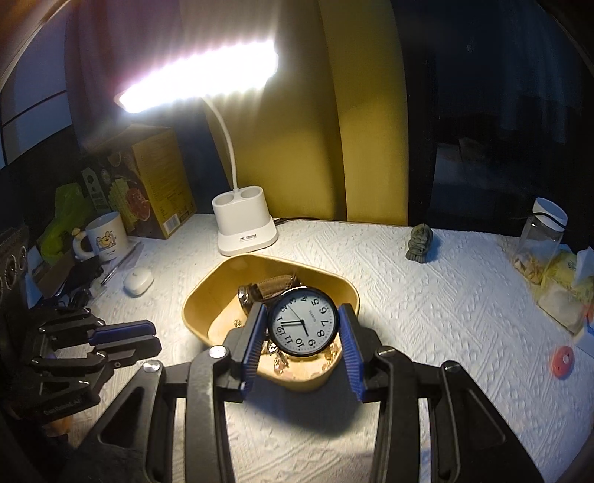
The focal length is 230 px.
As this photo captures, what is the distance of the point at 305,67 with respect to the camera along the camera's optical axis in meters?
0.253

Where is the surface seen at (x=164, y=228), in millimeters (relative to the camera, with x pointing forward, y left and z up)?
(416, 286, 43)

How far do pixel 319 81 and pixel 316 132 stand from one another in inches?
3.32

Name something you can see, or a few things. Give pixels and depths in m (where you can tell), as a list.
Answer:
- glass jar (542, 238)
- round pocket watch (303, 324): 0.116 m
- small figurine (420, 243): 0.283 m
- mug (102, 236)
- tan tray (208, 286): 0.243 m

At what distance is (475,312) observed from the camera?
0.676 feet

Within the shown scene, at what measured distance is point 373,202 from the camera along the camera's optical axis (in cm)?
35.8

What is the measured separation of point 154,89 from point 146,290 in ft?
0.990

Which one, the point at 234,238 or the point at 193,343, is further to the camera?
the point at 234,238

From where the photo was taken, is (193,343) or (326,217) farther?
(326,217)

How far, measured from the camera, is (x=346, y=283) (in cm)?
21.3

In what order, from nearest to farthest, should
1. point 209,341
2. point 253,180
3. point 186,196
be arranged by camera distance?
point 209,341 → point 253,180 → point 186,196

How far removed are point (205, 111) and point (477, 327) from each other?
1.850 feet

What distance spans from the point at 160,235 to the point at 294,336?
435mm

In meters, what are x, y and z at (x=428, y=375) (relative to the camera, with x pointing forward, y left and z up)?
(0.064, -0.047, -0.046)

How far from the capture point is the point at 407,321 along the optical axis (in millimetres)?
223

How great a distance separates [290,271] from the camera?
250 mm

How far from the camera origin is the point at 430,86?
0.788ft

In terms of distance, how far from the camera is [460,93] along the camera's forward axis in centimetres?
30.2
